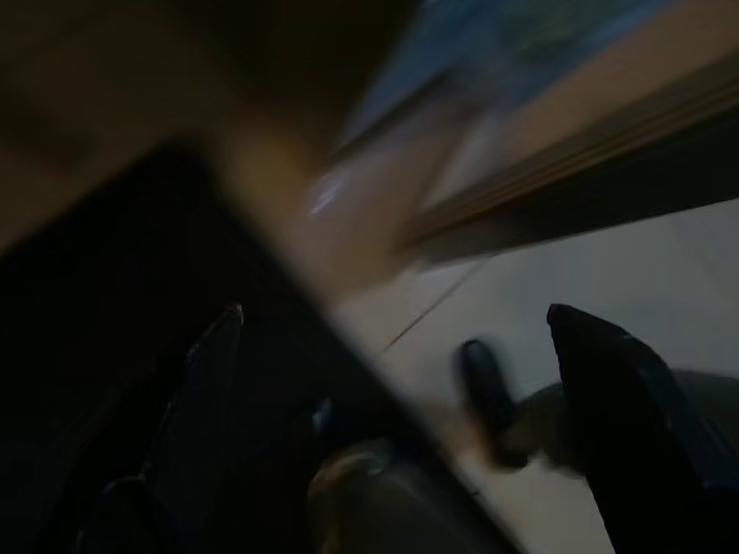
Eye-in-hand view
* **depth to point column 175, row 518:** 74mm
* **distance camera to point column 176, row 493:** 76mm
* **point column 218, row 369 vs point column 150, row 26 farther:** point column 150, row 26
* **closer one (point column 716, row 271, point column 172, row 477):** point column 172, row 477
